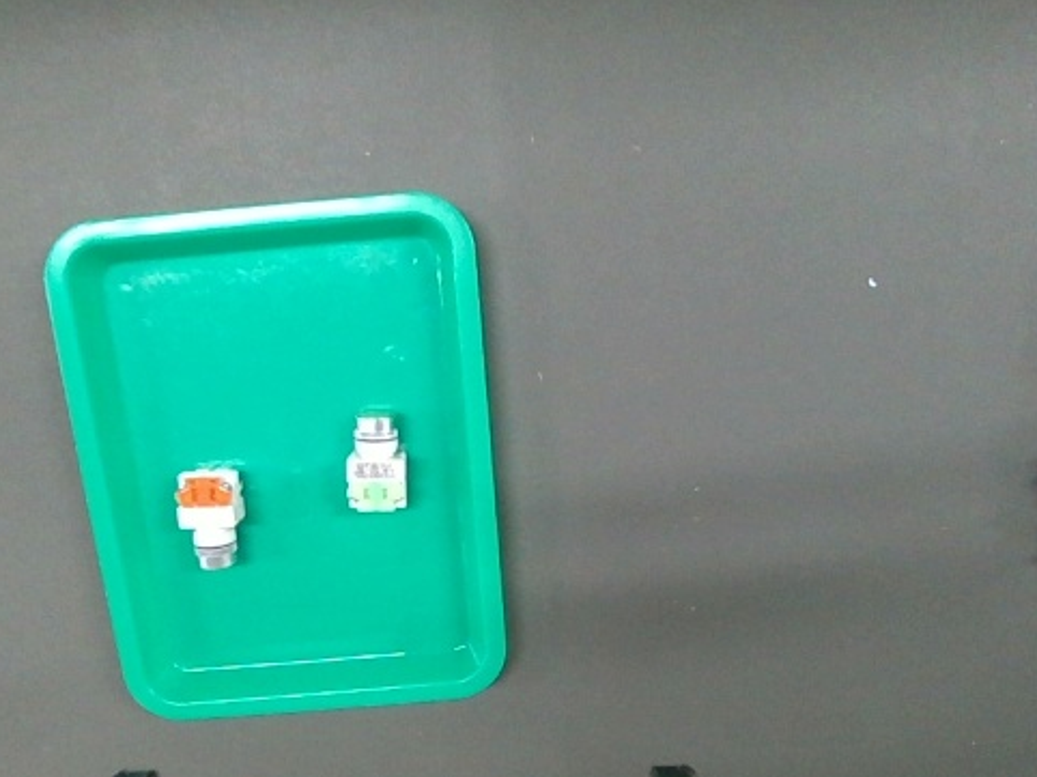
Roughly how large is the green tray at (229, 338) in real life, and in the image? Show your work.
Real size ≈ 32.8 cm
Edge pixels: (255, 209), (299, 708)
Size in the image = √((299 - 255)² + (708 - 209)²) = 501 px
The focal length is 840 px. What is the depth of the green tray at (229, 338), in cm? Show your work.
Distance = focal length × real size / size in the image = 840 × 32.8 / 501 = 55.0 cm
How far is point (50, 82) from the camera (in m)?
0.502
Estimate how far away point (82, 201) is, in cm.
51.9
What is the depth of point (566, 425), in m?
0.557
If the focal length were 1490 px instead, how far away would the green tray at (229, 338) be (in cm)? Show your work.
Distance = focal length × real size / size in the image = 1490 × 32.8 / 501 = 97.5 cm
